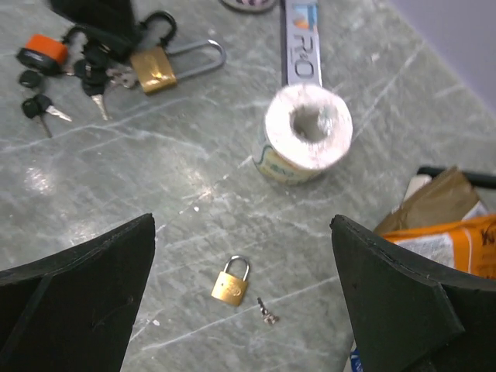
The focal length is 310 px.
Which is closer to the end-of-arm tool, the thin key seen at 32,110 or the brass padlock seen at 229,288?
The brass padlock is closer.

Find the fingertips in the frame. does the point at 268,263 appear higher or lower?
The point at 268,263 is lower in the frame.

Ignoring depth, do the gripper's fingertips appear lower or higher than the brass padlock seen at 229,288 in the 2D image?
The gripper's fingertips are higher in the 2D image.

